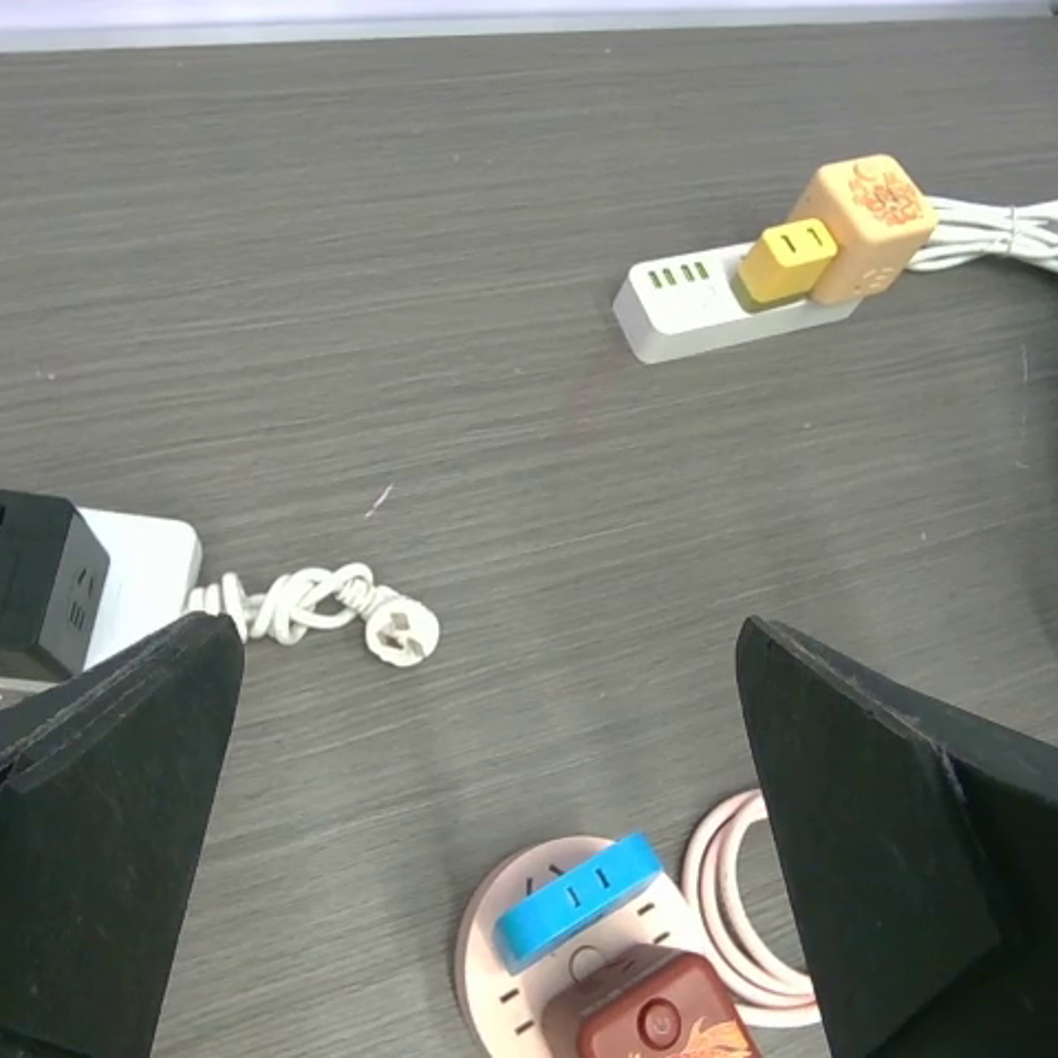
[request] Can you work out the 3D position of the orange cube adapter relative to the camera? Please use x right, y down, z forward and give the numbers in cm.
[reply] (18.7, -16.8, 45.5)
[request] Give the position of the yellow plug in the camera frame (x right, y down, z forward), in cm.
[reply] (15.1, -14.5, 45.7)
